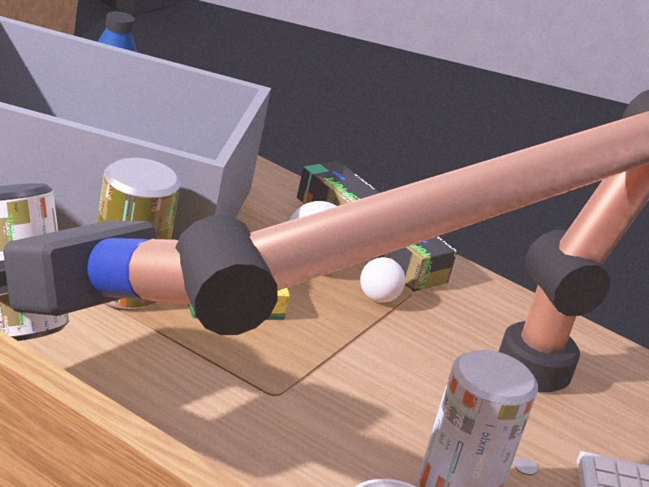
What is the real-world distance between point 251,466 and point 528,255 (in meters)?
0.329

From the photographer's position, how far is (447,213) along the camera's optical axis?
3.101ft

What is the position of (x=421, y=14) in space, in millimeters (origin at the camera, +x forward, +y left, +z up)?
(4175, -305, 720)

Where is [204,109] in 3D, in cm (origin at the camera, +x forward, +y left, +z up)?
(137.7, 12.4, 13.8)

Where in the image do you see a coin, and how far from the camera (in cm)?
(526,466), 110.2 cm

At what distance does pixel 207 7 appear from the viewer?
420.1cm

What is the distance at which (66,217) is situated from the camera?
1.243 meters

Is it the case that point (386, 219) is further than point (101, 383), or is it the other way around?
point (101, 383)

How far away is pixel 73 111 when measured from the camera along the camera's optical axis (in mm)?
1405

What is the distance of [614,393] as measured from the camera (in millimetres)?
1229

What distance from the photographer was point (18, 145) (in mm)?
1216

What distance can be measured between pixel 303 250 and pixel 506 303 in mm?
504

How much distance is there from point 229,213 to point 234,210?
3.1cm

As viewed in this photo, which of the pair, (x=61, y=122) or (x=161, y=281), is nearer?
(x=161, y=281)

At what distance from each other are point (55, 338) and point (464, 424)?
1.195 feet

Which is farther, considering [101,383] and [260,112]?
[260,112]

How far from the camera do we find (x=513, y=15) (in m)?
4.140

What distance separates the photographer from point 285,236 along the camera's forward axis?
0.865 metres
